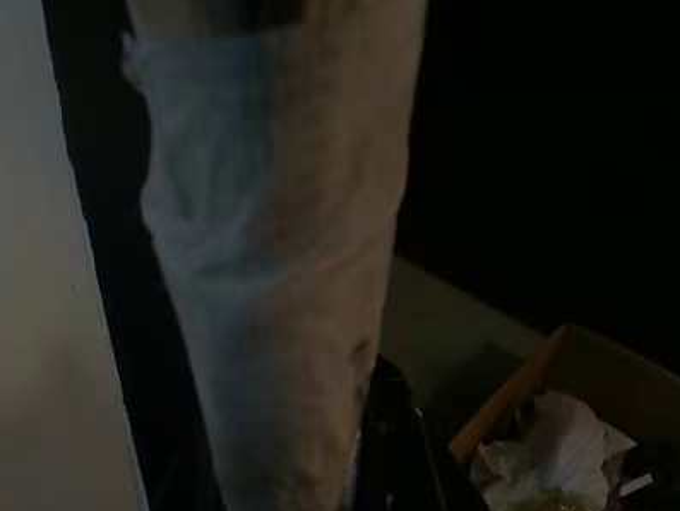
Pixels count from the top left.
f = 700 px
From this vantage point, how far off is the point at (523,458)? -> About 76.6 cm.
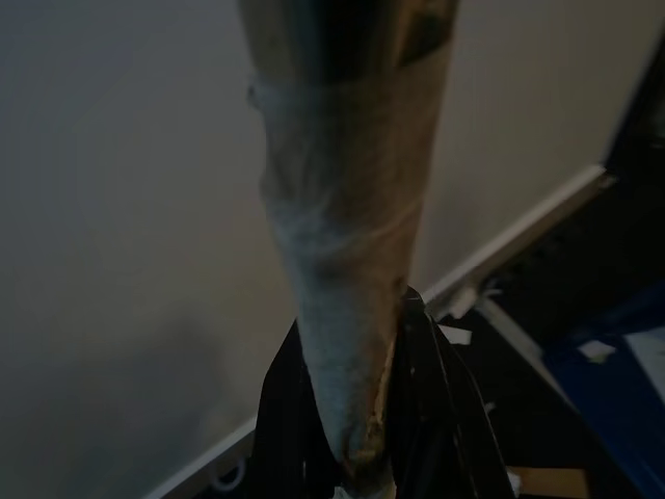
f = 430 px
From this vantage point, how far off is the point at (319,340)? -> About 6.4 cm.
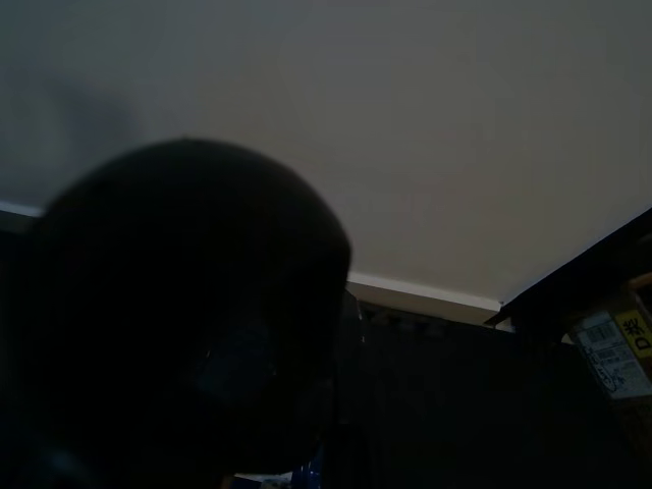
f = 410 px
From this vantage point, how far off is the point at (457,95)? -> About 38.2 cm.
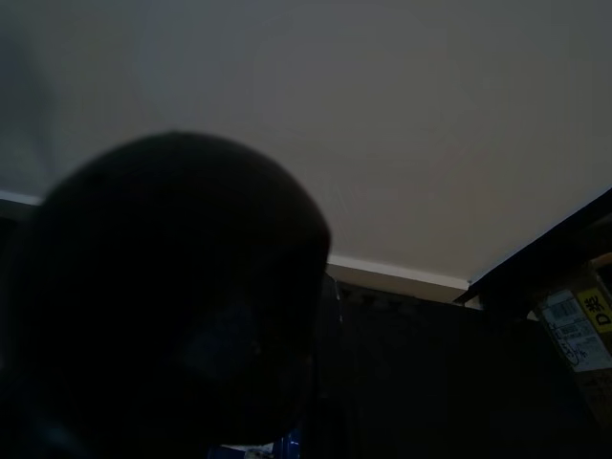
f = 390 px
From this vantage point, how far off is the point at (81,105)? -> About 47.6 cm.
